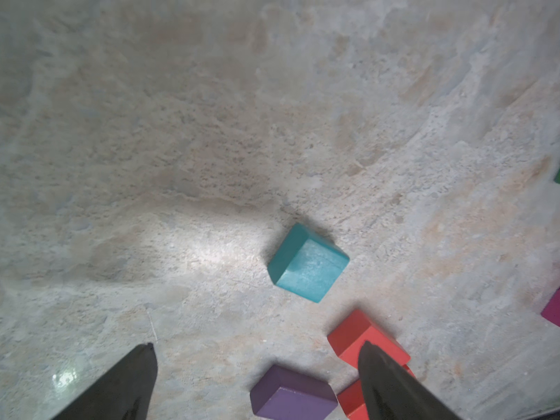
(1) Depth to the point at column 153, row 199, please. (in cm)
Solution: 9.4 cm.
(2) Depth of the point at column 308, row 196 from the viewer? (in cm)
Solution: 11.8 cm.
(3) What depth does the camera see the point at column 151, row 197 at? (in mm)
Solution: 94 mm.
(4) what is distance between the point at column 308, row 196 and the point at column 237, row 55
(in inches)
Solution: 2.5 in.
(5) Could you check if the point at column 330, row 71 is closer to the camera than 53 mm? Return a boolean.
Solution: False
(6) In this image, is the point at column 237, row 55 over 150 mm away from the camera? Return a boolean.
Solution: False
